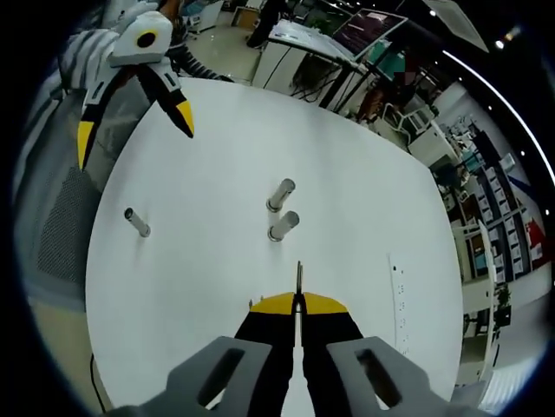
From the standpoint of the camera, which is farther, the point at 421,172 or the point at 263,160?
the point at 421,172

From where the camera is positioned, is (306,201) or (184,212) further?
(306,201)

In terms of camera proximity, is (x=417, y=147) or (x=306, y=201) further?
(x=417, y=147)

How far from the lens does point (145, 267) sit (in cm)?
18.1

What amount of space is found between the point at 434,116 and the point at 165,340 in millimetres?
3716

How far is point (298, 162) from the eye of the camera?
361mm

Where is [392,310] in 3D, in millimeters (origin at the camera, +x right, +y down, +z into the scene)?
(220, 209, 309)

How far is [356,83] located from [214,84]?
1.63 meters

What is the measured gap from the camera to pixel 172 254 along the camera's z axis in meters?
0.20

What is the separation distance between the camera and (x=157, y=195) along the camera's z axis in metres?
0.22

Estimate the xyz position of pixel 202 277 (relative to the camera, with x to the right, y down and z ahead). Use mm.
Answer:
(-113, 84, 211)

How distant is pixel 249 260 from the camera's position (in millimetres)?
247

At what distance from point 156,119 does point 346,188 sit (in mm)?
438

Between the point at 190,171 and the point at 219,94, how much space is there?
0.25 metres

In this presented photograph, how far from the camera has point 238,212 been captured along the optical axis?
269 millimetres

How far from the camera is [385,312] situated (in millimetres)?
300

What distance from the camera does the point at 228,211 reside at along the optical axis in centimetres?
26.3

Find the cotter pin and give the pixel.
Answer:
[299,276]
